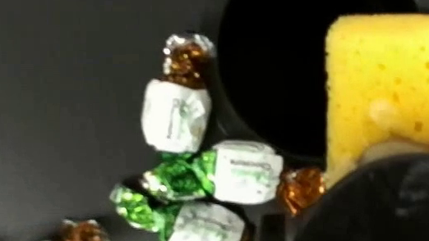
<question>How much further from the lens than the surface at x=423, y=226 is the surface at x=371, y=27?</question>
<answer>3.2 centimeters</answer>
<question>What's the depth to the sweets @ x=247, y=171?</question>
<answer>19.8 centimeters</answer>
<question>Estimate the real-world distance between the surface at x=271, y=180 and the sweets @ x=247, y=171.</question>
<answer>0.9 centimeters</answer>
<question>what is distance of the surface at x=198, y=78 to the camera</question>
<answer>19.8 centimeters</answer>
